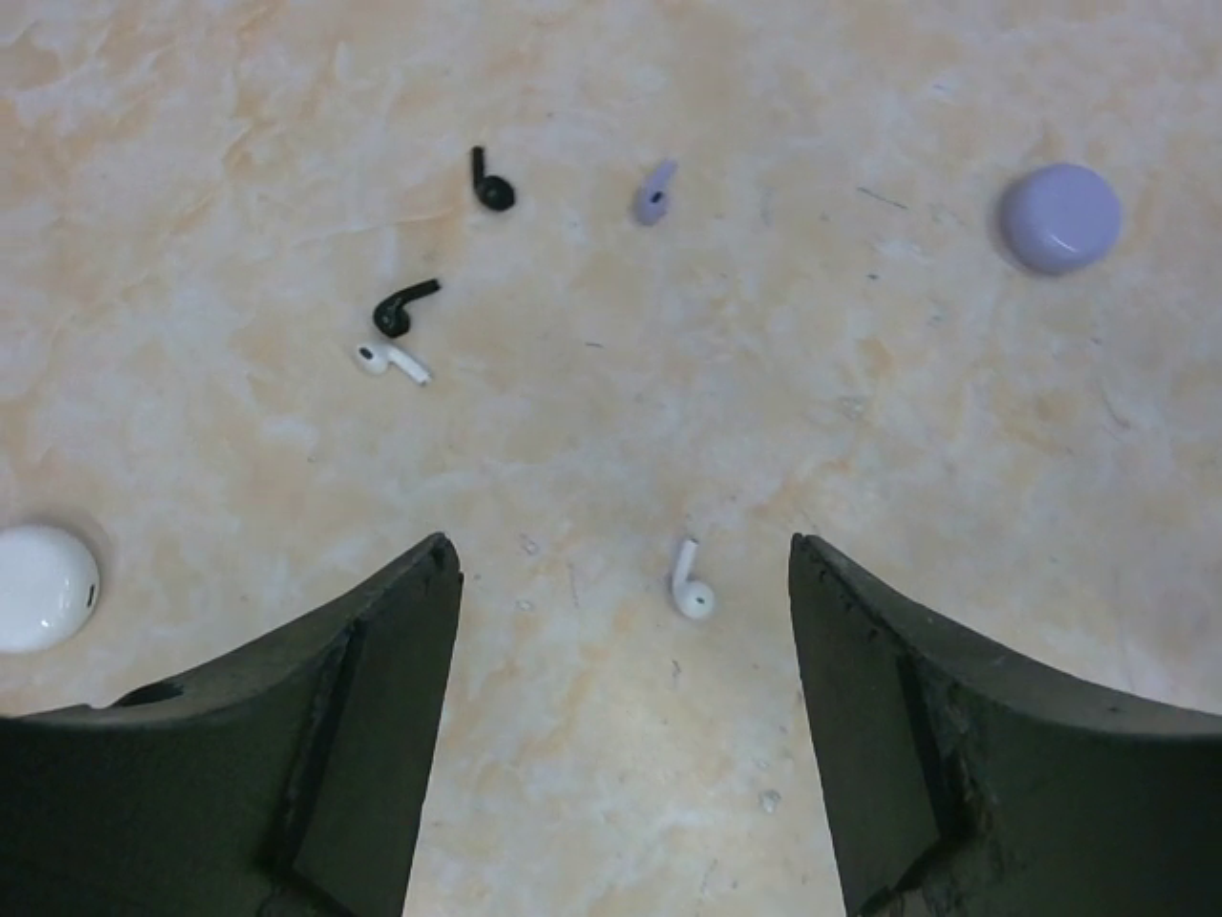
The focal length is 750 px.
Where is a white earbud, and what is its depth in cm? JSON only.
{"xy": [684, 585], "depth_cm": 31.0}
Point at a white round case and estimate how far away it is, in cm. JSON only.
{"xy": [42, 585], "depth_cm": 28.4}
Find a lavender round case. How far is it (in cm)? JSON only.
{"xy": [1060, 216], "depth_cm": 33.0}
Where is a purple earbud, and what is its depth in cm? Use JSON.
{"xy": [653, 191], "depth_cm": 32.5}
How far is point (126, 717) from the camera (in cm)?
6.3
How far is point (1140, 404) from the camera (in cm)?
34.1
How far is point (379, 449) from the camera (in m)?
0.317
